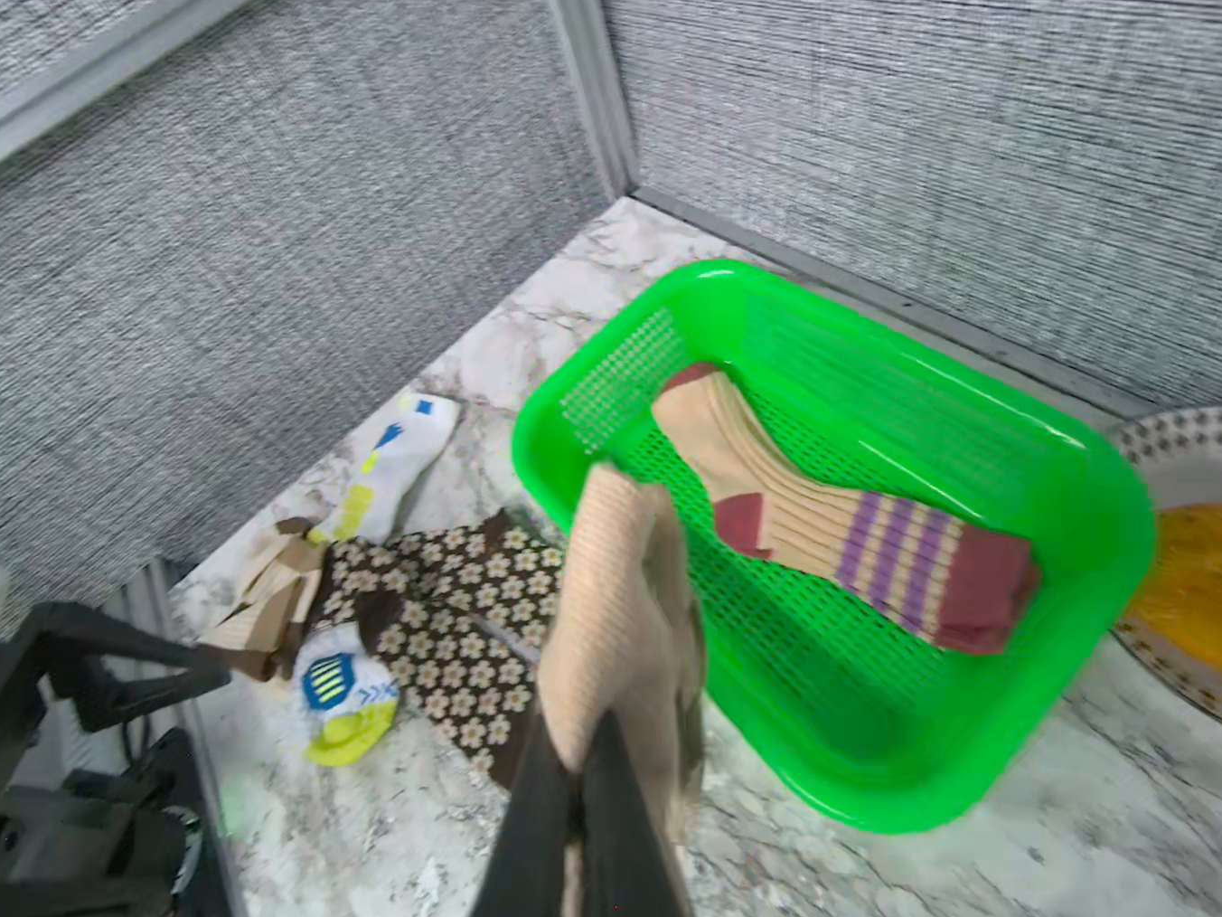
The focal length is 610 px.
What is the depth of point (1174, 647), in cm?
35.8
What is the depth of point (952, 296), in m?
0.551
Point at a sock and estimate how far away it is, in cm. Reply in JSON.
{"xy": [420, 428], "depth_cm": 68.7}
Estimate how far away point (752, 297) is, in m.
0.524
